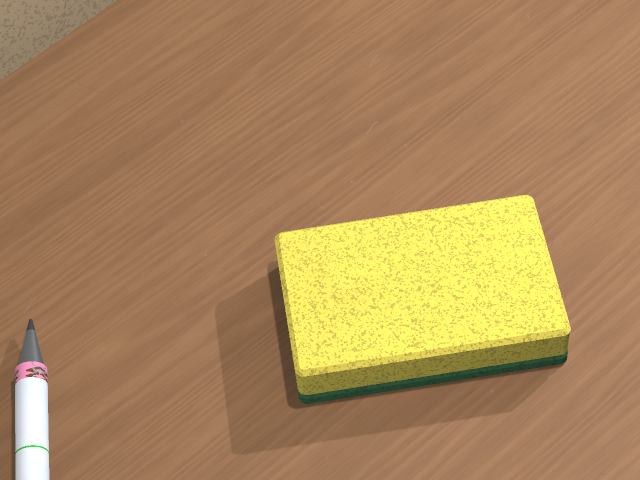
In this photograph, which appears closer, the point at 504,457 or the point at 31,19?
the point at 504,457

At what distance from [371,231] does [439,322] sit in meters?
0.053

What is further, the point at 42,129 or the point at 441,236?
the point at 42,129

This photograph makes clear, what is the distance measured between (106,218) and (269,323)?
0.094 metres

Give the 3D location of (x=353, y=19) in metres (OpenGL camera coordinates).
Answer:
(0.016, 0.106, -0.735)

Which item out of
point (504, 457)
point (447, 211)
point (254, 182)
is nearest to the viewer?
point (504, 457)

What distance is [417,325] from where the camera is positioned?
0.601 m

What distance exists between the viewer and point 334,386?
1.974 feet

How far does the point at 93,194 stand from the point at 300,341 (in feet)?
0.452

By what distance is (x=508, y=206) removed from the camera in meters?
0.633

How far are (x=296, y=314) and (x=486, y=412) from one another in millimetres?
84

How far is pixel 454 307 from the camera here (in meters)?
0.605

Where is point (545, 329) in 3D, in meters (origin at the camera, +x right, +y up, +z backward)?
(0.088, -0.035, -0.596)

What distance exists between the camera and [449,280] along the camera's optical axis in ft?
2.010

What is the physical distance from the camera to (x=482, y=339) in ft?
1.953

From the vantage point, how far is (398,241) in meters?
0.626

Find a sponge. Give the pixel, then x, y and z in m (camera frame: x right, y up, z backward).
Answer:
(420,299), at (0.040, -0.024, -0.608)

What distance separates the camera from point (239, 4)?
0.746m
